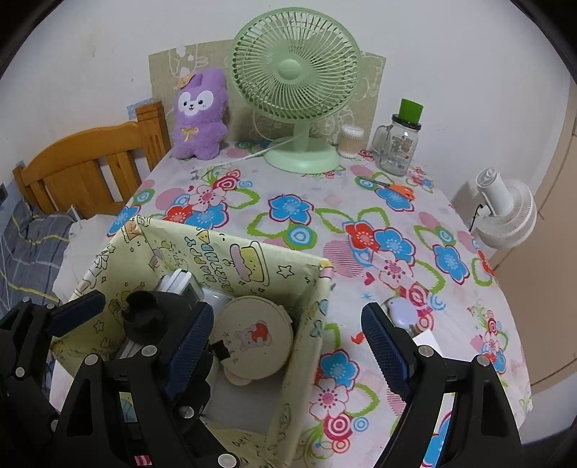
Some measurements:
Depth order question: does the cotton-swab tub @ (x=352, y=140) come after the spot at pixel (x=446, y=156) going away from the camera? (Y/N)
N

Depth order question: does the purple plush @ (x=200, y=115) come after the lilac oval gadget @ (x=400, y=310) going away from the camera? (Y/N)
Y

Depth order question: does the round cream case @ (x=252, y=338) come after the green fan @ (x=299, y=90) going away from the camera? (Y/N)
N

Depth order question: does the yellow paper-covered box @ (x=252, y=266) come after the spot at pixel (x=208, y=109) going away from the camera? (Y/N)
N

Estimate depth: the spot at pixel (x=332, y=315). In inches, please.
Estimated at 9.2 in.

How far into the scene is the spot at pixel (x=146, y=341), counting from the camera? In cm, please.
Approximately 14.3 cm.

